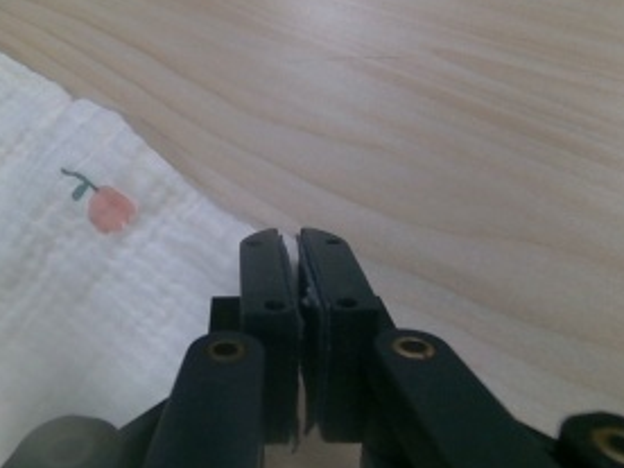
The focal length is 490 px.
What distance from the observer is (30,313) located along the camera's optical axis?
13.4cm

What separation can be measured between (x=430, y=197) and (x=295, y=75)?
2.71 inches

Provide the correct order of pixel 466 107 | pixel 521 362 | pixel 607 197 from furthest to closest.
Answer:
pixel 466 107, pixel 607 197, pixel 521 362

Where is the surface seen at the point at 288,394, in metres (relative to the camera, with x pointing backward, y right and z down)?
(-0.077, -0.004, 0.025)

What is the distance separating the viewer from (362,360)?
0.247 ft

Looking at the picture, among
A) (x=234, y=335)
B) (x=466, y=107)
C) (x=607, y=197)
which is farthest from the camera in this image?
(x=466, y=107)

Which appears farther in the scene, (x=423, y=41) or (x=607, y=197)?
(x=423, y=41)

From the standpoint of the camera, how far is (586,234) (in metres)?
0.136

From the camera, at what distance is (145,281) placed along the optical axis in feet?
0.448

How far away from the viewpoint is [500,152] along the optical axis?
15.2cm

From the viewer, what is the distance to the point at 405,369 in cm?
6.6

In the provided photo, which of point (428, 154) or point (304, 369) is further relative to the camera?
point (428, 154)

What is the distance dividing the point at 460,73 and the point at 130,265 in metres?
0.123

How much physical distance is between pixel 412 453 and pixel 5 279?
0.134 m

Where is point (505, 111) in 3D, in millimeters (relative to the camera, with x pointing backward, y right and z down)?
(-160, 58, -37)

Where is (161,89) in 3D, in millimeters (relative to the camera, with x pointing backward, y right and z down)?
(-180, -57, -54)

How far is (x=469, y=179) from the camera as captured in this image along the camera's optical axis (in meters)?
0.147

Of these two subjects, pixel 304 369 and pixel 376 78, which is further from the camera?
pixel 376 78

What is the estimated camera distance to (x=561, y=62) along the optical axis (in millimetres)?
170

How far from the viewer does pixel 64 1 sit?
0.219 meters

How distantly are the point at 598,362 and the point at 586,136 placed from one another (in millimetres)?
68

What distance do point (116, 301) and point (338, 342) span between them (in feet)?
0.271
